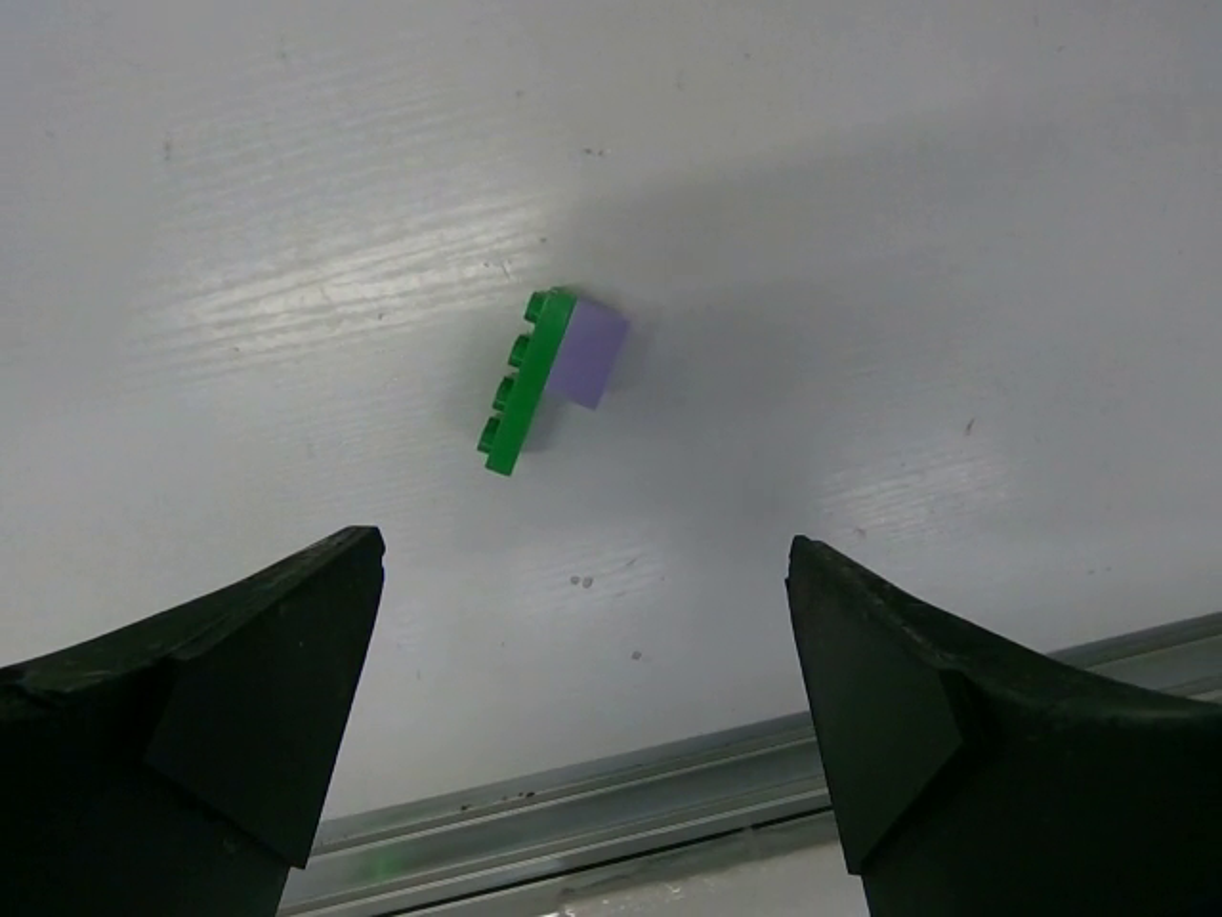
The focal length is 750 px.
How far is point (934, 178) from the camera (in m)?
0.267
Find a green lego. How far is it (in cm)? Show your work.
Pixel: (548, 310)
Endpoints: (490, 469), (557, 288)
Apparent size = √((557 − 490)² + (469 − 288)²) = 193 px
Physical size ≈ 6.4 cm
Depth = focal length × physical size ÷ apparent size = 750 × 6.4 ÷ 193 = 24.9 cm
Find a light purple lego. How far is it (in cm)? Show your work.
Pixel: (596, 333)
Endpoints: (569, 398), (605, 307)
Apparent size = √((605 − 569)² + (398 − 307)²) = 98 px
Physical size ≈ 3.2 cm
Depth = focal length × physical size ÷ apparent size = 750 × 3.2 ÷ 98 = 24.5 cm
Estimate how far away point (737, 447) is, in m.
0.290
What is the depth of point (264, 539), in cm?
28.9
